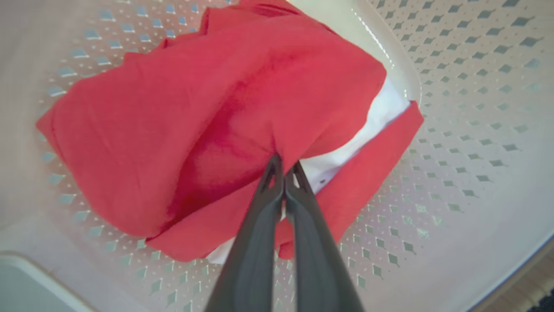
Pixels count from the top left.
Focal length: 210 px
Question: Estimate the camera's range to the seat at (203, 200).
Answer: I can't find the seat in this picture.

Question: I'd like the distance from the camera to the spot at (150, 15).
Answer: 12.2 cm, roughly.

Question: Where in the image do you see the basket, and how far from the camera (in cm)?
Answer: (454, 130), 15.1 cm

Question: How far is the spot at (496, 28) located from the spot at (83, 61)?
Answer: I get 23.4 cm.

